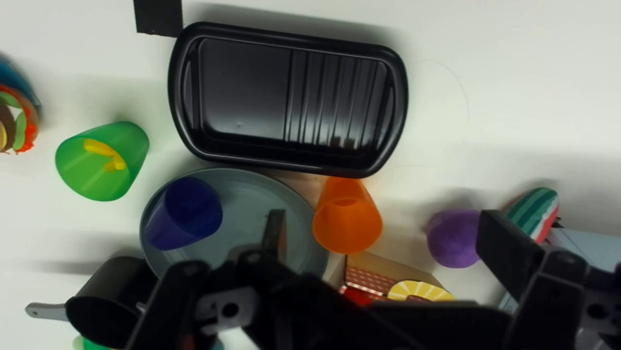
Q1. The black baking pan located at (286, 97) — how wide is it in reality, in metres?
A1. Approx. 0.149 metres.

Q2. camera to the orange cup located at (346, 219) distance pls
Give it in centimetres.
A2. Approx. 45.8 centimetres.

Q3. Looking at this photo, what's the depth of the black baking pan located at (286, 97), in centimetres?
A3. Approx. 40.7 centimetres.

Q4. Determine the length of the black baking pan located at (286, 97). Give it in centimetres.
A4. Approx. 25.6 centimetres.

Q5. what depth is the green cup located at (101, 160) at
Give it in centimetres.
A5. Approx. 42.2 centimetres.

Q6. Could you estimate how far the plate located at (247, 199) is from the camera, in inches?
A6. Approx. 18.7 inches.

